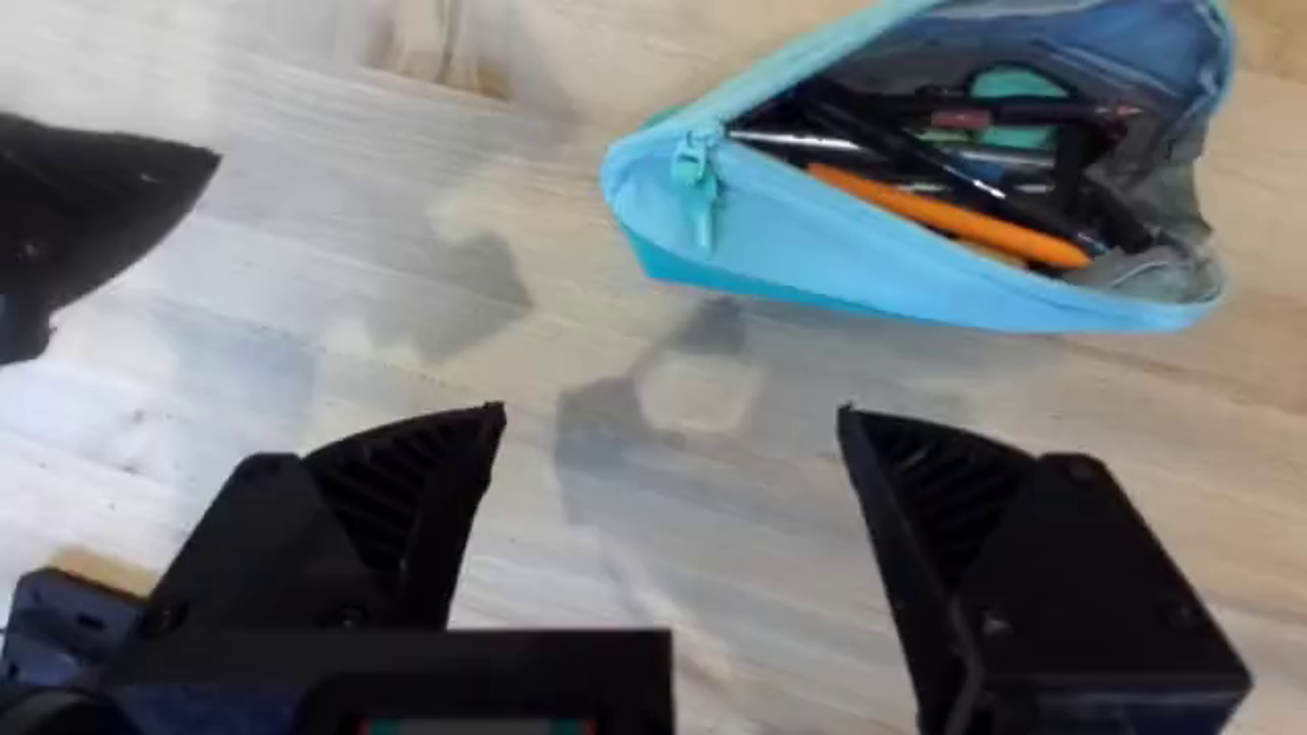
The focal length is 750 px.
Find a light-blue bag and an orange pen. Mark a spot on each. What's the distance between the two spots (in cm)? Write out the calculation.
Light-blue bag: at (742, 227), depth ~ 29.2 cm
Orange pen: at (964, 223), depth ~ 29.4 cm
Difference across the image ~ 8.8 cm
Depth difference = 29.4 - 29.2 = 0.2 cm
Total distance = sqrt(difference across the image**2 + depth difference**2) = sqrt(8.8**2 + 0.2**2) = 8.8 cm
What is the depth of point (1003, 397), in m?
0.338
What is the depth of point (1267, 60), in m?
0.321
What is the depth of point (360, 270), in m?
0.370
